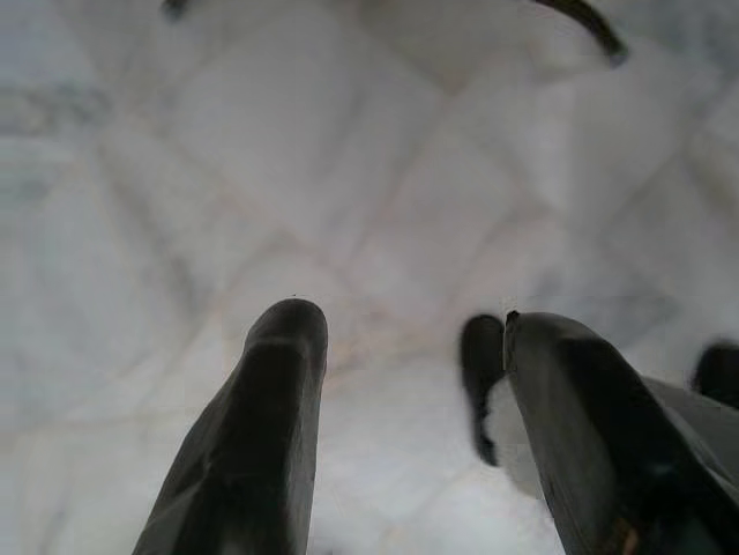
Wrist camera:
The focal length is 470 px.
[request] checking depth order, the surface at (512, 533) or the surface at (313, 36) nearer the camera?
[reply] the surface at (512, 533)
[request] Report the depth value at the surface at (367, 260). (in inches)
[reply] I'd say 26.2 in.
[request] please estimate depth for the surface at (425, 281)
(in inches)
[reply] The surface at (425, 281) sits about 25.9 in away.
